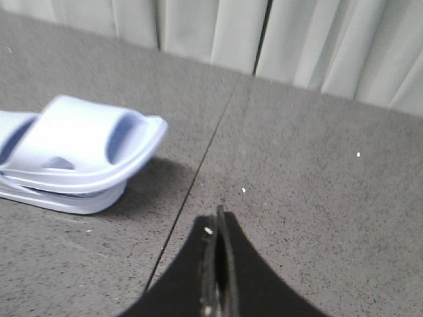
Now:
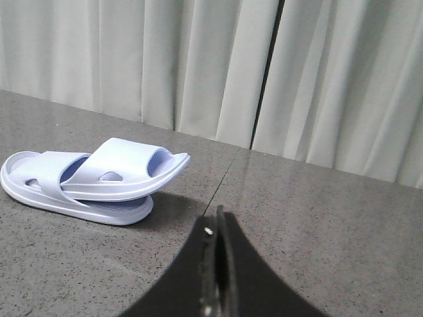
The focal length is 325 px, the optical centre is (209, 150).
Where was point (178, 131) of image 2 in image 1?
[163, 50]
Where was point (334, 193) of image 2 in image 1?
[353, 139]
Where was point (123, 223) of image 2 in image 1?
[87, 212]
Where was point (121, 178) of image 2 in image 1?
[73, 166]
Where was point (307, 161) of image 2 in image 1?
[323, 90]
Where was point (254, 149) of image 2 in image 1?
[258, 75]
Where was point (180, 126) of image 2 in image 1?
[166, 42]
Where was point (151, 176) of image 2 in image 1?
[112, 162]
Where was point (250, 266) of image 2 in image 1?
on the gripper
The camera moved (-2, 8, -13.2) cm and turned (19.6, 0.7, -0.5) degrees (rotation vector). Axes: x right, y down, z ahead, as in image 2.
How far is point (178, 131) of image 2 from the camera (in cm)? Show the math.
Same point in image 1: (163, 50)
Lens distortion: small
Corrected for the turn = (163, 50) rotated by (-19.6, -0.7, 0.5) degrees = (161, 164)
Disparity in y = 164 - 131 = 33 px
Pixels from centre = 164 - 150 = 14 px
Depth = (focal length × move down - pixels from centre × move ahead) / disparity = (325 × 8 - 14 × (-13.2)) / 33 = (2600 - (-184.8)) / 33 = 2784.8 / 33 = 84.4 cm
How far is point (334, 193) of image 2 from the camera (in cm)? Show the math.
Same point in image 1: (353, 139)
Lens distortion: small
Corrected for the turn = (353, 139) rotated by (-19.6, -0.7, 0.5) degrees = (355, 255)
Disparity in y = 255 - 193 = 62 px
Pixels from centre = 255 - 150 = 105 px
Depth = (focal length × move down - pixels from centre × move ahead) / disparity = (325 × 8 - 105 × (-13.2)) / 62 = (2600 - (-1386)) / 62 = 3986 / 62 = 64.3 cm
